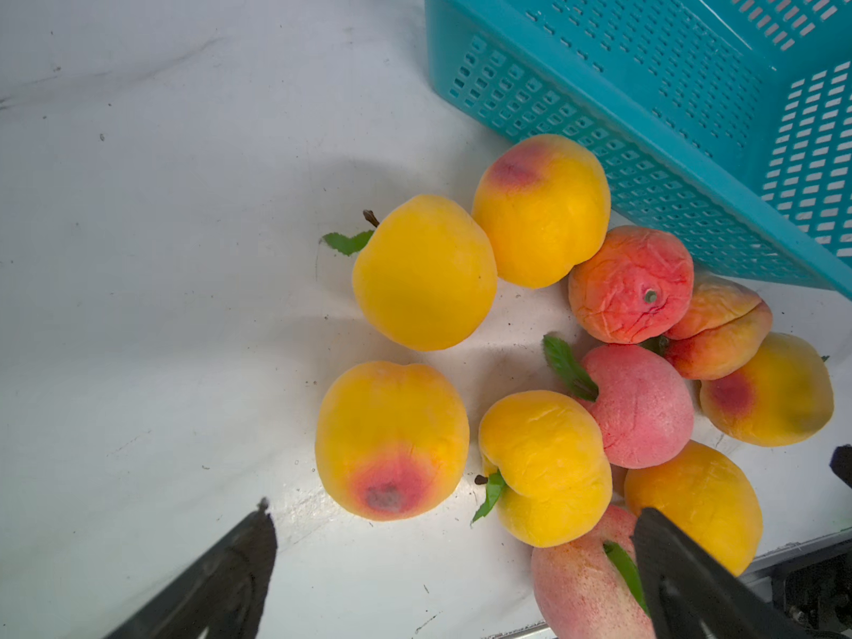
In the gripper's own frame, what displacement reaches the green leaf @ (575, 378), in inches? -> Right by 4 in; down by 2 in; forward by 5 in.
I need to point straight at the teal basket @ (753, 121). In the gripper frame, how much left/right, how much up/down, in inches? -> Right by 11 in; up by 4 in.
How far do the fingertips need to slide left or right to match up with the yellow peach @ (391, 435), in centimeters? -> Left by 2 cm.
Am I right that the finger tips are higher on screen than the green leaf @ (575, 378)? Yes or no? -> No.
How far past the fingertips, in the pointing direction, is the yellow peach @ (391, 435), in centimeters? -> 5 cm.
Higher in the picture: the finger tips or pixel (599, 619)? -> The finger tips.
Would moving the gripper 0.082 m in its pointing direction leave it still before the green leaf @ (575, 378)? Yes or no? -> Yes.
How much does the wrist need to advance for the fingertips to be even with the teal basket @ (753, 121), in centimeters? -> 29 cm.
